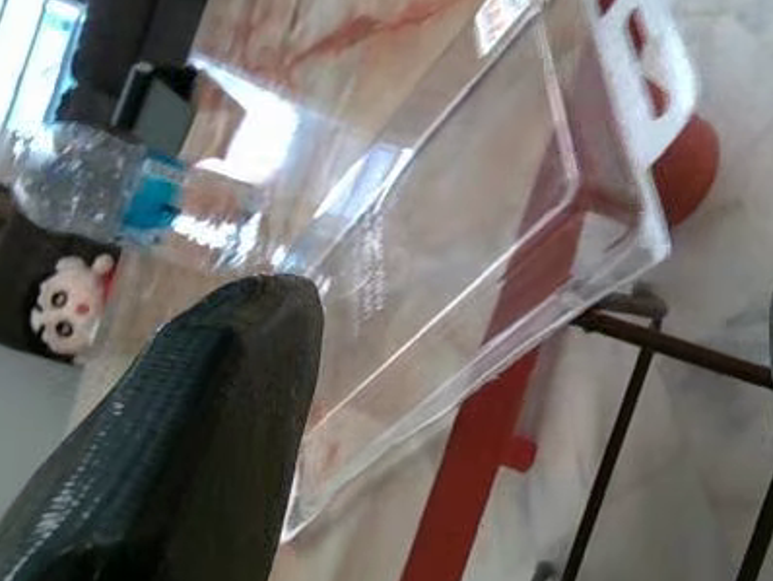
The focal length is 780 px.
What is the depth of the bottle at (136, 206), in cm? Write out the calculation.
Actual size ~ 4.7 cm
Opposite edges: (127, 243), (151, 152)
Size in pixels = sqrt((151 - 127)**2 + (243 - 152)**2) = 94 px
Depth = focal length * actual size / size in pixels = 780 * 4.7 / 94 = 39.0 cm
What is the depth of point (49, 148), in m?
0.372
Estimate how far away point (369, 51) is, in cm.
34.3
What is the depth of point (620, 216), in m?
0.174
